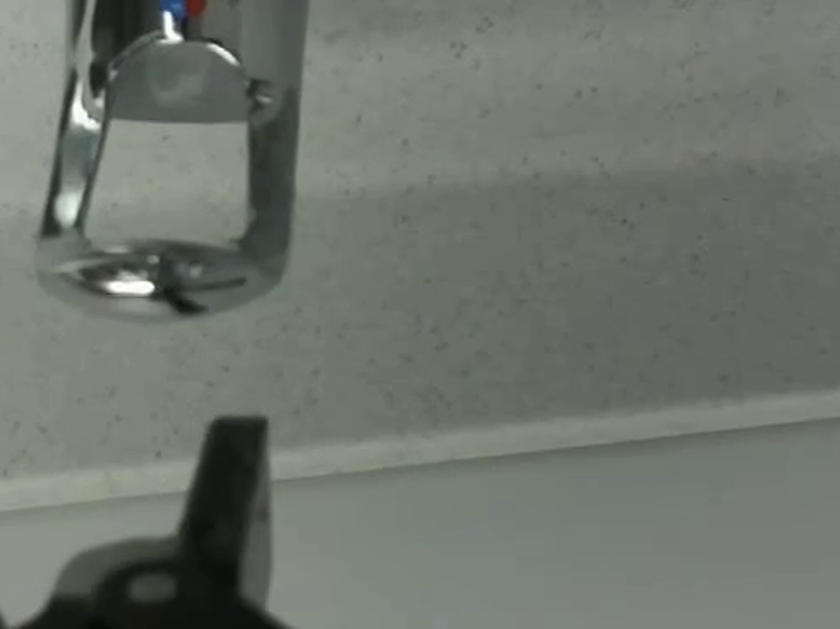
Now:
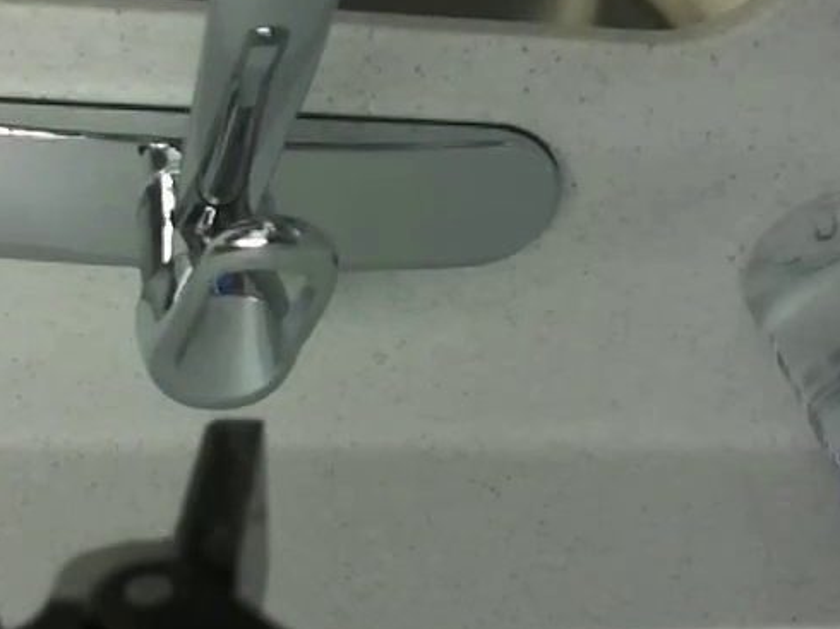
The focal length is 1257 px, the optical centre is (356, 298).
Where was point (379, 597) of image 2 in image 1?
[484, 370]
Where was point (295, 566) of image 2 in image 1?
[366, 340]
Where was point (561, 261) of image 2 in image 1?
out of view
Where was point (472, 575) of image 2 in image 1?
[607, 333]
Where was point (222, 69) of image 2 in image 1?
out of view
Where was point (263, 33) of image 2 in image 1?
out of view
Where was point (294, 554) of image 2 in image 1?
[362, 325]
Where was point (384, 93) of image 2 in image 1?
out of view
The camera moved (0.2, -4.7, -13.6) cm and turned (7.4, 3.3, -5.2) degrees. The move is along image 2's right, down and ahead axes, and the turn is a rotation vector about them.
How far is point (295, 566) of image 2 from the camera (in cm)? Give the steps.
Match in image 1: (366, 340)
Lens distortion: small
With the camera's turn undone = (366, 340) rotated by (-7.4, -3.3, 5.2) degrees = (282, 502)
Shift in y = 502 - 566 = -64 px
Pixels from centre = 502 - 298 = 204 px
Depth = (focal length * move down - pixels from centre * move ahead) / shift = (1257 * (-4.7) - 204 * (-13.6)) / (-64) = (-5907.9 - (-2774.4)) / (-64) = -3133.5 / (-64) = 49.0 cm
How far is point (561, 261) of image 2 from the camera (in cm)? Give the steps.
Match in image 1: out of view, so can't triangulate
Estimated depth: about 48.8 cm
